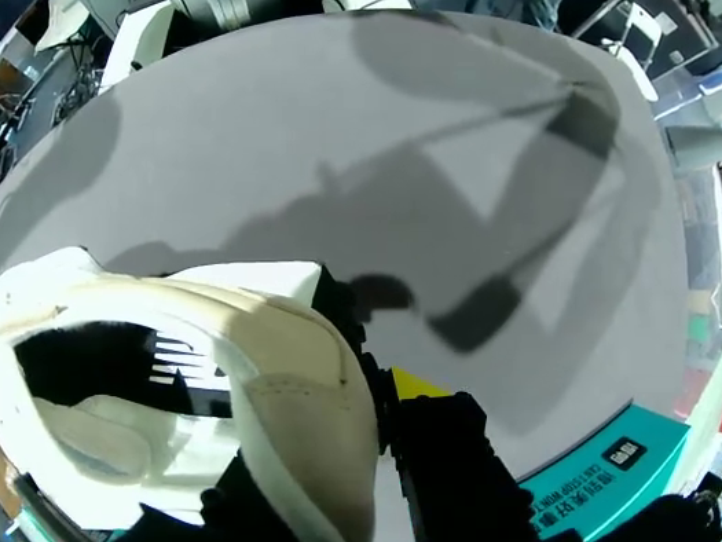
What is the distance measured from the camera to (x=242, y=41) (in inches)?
9.11

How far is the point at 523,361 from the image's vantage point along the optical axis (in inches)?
10.21

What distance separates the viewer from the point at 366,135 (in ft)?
0.803

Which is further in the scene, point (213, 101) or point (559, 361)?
point (559, 361)

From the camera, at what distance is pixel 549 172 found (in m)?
0.264

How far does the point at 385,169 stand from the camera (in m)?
0.246

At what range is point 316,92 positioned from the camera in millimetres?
240

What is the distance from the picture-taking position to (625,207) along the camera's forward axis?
0.913 ft

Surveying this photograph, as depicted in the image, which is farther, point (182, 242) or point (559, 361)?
point (559, 361)

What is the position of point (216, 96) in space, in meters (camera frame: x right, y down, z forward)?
(-0.150, -0.174, 0.231)

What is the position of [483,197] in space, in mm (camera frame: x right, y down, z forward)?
(117, -70, 255)

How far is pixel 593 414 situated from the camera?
27.2 centimetres

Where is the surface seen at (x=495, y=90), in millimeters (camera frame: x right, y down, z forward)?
(150, -206, 258)

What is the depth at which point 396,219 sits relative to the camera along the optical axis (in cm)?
24.7

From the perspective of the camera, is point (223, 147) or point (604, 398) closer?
point (223, 147)

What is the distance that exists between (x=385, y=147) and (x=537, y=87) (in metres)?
0.233

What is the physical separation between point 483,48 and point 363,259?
0.988 feet

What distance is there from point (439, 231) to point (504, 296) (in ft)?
0.299

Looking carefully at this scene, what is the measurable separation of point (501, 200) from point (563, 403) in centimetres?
25.9

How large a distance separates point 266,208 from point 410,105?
0.169m

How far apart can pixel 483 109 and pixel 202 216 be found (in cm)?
30.0
